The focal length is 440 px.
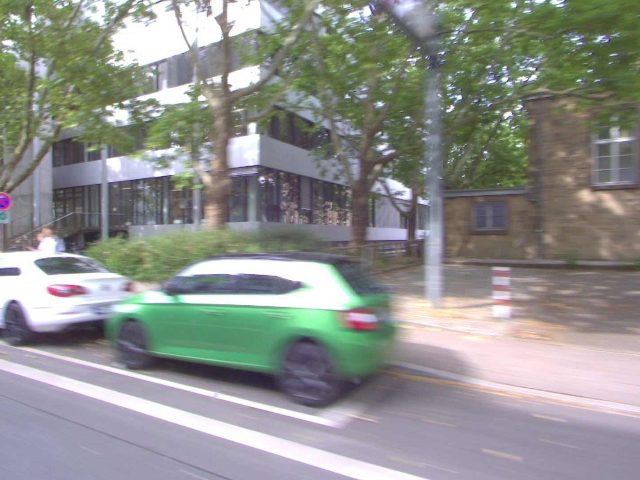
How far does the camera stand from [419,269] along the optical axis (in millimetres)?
17649

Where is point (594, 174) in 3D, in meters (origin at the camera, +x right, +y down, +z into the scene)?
(11.64, -2.68, 19.87)

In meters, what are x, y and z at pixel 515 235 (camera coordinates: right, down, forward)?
(9.00, -0.20, 21.21)

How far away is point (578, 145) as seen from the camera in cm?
2006

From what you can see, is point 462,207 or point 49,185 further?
point 49,185

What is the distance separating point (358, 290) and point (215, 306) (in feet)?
5.16

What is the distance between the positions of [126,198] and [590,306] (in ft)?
113

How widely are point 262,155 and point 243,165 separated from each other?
1266 mm

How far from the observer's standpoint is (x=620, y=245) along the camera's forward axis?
19.5 metres

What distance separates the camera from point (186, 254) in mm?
9961

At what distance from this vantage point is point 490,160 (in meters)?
32.3

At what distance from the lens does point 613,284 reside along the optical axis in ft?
44.9

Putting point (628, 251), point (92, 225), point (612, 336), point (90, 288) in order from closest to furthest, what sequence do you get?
1. point (90, 288)
2. point (612, 336)
3. point (628, 251)
4. point (92, 225)

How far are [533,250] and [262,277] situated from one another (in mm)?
19029

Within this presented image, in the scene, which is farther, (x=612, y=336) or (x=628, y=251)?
(x=628, y=251)

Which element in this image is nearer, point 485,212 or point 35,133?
point 35,133

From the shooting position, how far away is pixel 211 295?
4899 mm

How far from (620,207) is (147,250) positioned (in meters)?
18.9

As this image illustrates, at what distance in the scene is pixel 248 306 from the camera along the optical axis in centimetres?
457

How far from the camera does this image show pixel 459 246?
879 inches

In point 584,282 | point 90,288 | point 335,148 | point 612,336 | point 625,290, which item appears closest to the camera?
point 90,288

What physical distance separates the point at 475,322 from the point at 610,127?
1357 centimetres

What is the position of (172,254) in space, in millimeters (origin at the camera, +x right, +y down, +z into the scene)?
(-3571, 339, 10290)
